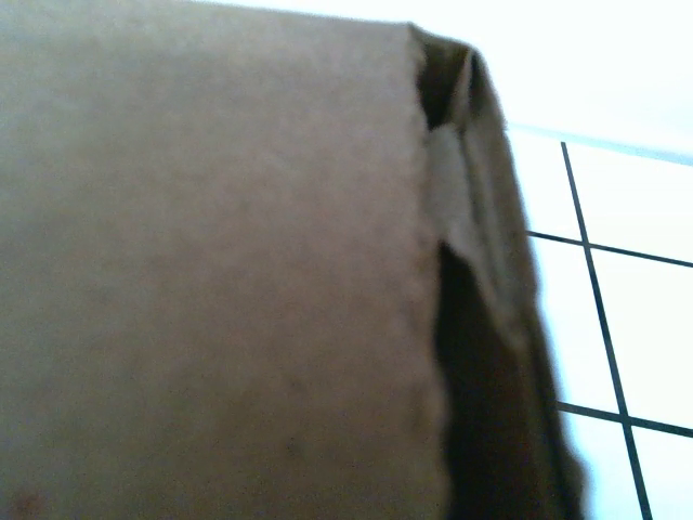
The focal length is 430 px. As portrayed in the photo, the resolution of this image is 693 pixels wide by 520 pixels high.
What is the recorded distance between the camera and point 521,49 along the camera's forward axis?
0.967 feet

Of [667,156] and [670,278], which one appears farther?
[667,156]

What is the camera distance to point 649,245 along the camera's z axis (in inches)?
9.67

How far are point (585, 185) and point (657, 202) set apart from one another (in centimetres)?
4.7

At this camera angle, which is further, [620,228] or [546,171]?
[546,171]

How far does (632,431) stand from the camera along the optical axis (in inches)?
6.97

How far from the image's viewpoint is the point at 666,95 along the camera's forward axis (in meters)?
0.301

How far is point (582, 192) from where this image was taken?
0.883 feet

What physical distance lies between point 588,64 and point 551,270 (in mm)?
168

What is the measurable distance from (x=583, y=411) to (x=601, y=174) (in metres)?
0.173

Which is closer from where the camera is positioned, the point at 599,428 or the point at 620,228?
the point at 599,428

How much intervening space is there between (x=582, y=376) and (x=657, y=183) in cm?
17.2

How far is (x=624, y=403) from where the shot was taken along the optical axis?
0.184 m

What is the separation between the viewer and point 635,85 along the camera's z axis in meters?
0.299

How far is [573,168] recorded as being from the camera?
0.283m

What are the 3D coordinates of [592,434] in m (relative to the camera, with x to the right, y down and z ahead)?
(0.102, 0.070, 0.175)

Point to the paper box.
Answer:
[217,271]

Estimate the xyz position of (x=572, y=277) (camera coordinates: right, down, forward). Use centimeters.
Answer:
(12.0, 0.7, 22.5)
